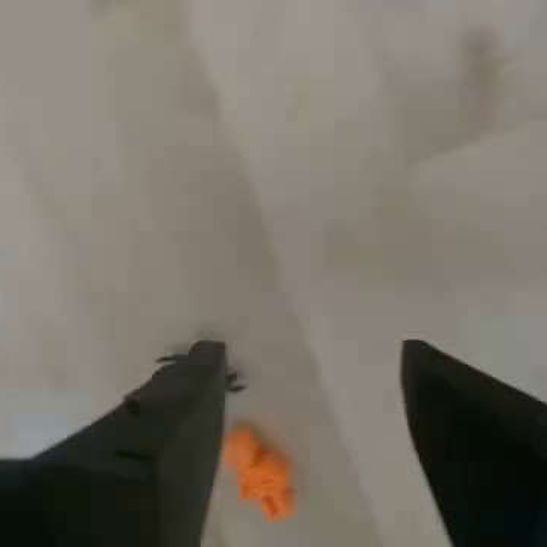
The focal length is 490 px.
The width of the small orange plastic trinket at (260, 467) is 0.8 inches.
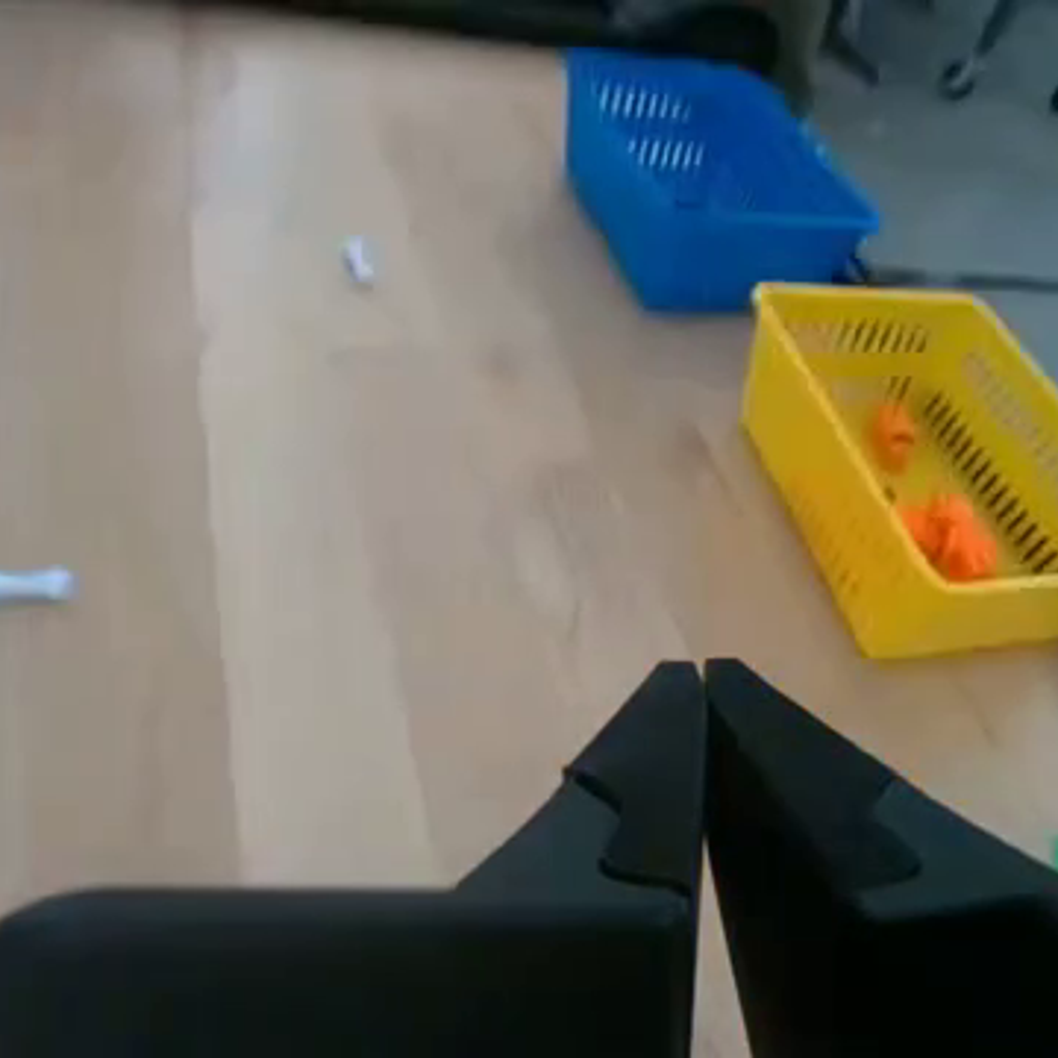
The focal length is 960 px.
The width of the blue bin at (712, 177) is 5.5 inches.
